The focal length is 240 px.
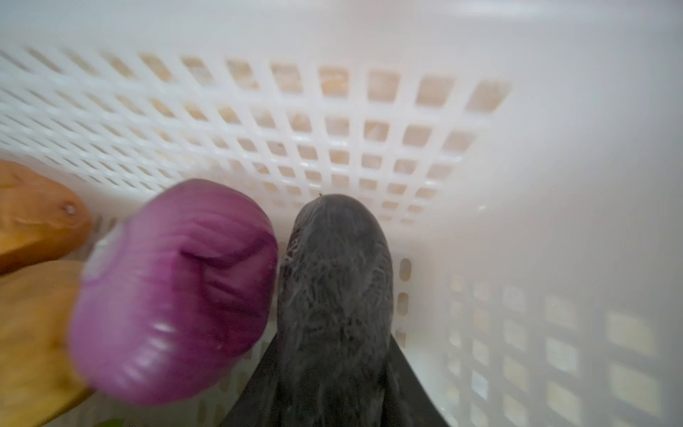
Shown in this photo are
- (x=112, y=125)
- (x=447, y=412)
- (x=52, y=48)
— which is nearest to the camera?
(x=52, y=48)

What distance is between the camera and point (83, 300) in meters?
0.071

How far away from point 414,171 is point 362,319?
0.150ft

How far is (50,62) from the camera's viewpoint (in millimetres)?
63

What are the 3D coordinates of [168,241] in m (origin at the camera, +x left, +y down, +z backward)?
(0.046, 0.010, -0.068)

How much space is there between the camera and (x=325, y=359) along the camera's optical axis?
6.5 cm

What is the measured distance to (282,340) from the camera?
6.9cm

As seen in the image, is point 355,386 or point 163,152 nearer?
point 355,386

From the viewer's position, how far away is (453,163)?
0.071 meters

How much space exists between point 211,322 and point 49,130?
0.096 metres

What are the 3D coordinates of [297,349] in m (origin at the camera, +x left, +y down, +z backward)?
(0.009, 0.038, -0.066)

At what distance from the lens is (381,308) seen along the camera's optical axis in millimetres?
71

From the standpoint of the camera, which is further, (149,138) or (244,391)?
(149,138)

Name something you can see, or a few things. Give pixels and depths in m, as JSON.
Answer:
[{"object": "dark eggplant", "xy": [333, 288], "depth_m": 0.068}, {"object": "purple onion", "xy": [177, 292], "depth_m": 0.066}]

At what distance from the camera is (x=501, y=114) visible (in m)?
0.054

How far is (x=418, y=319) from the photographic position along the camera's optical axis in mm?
125

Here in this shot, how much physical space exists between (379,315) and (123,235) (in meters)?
0.080

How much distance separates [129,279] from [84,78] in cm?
5.3
